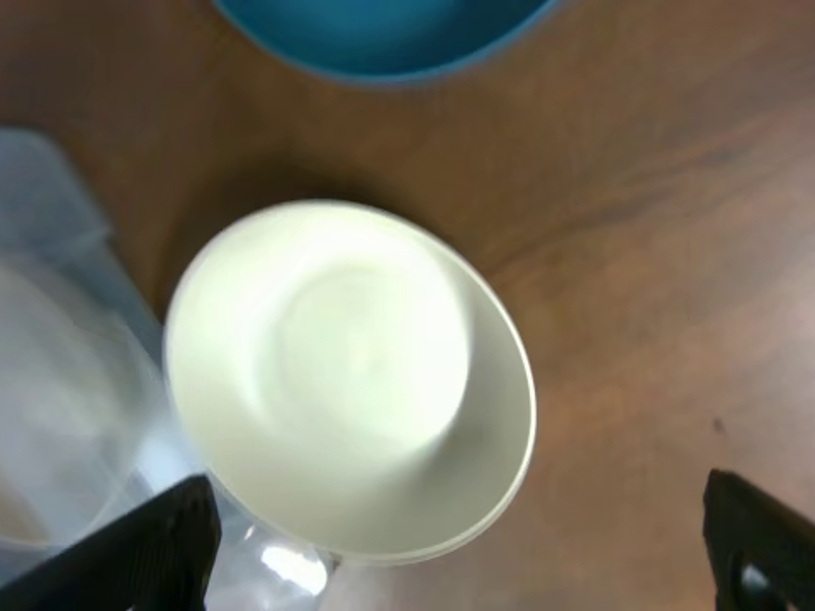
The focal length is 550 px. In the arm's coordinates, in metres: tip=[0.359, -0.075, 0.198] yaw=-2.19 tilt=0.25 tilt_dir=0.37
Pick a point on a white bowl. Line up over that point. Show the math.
White bowl: pixel (348, 374)
Going straight down, the gripper lands at: (533, 261)
Gap right in the image ≈ -0.104 m
Gap up in the image ≈ -0.073 m
Image right, in the arm's axes = (cos(yaw), sin(yaw)) = (cos(-2.19), sin(-2.19)) = (-0.580, -0.814)
Image up, in the arm's axes = (-sin(yaw), cos(yaw)) = (0.814, -0.580)
Move = gap right × image right + gap up × image up = -0.104 × (-0.580, -0.814) + (-0.073) × (0.814, -0.580) = (0.001, 0.127) m
New position = tip + move = (0.359, -0.075) + (0.001, 0.127) = (0.360, 0.052) m
Distance to move = √(0.001² + 0.127²) = 0.127 m
Lined up already (within 0.02 m)? 0.127 ≥ 0.02, so no
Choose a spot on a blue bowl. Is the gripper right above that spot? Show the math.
Blue bowl: pixel (372, 41)
Going straight down, the gripper lands at: (533, 261)
Gap right in the image ≈ -0.080 m
Gap up in the image ≈ 0.105 m
Image right, in the arm's axes = (cos(yaw), sin(yaw)) = (cos(-2.19), sin(-2.19)) = (-0.580, -0.814)
Image up, in the arm's axes = (-sin(yaw), cos(yaw)) = (0.814, -0.580)
Move = gap right × image right + gap up × image up = -0.080 × (-0.580, -0.814) + 0.105 × (0.814, -0.580) = (0.132, 0.004) m
New position = tip + move = (0.359, -0.075) + (0.132, 0.004) = (0.491, -0.071) m
Distance to move = √(0.132² + 0.004²) = 0.132 m
Lined up (within 0.02 m)? 0.132 ≥ 0.02, so no
